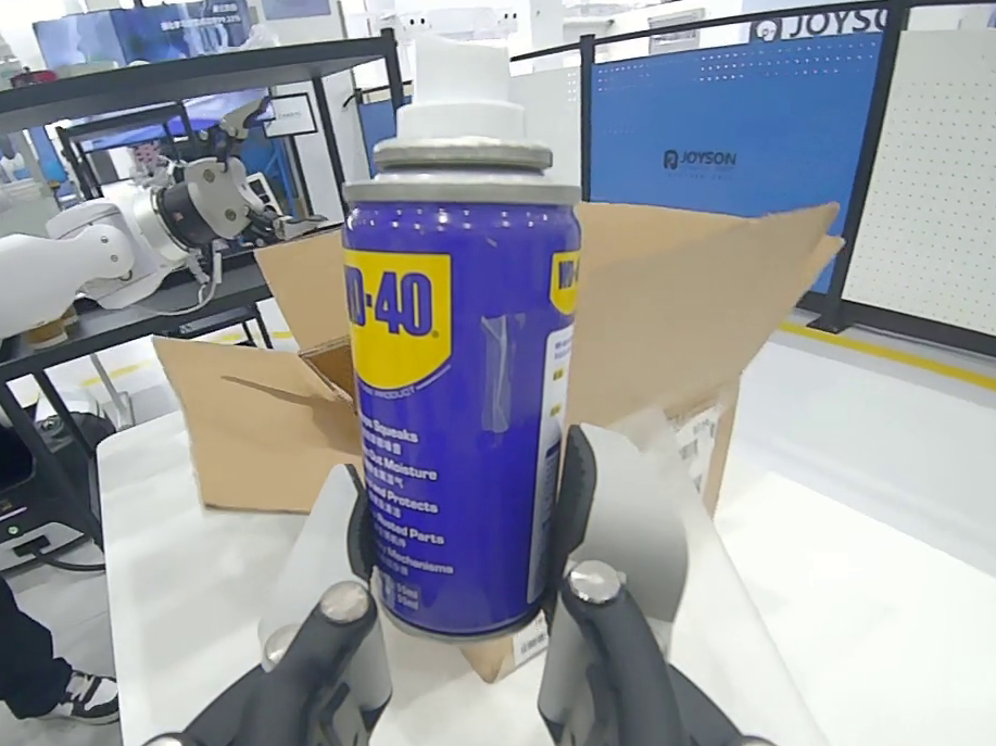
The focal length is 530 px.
> To spot the box at (681,296) near the end of an edge-to-edge sweep of the photo, should the sweep begin at the left or right edge?
Left
> Which of the image's two halves, left or right, should you print if you want the part of the box at (681,296) out of the print?
Left
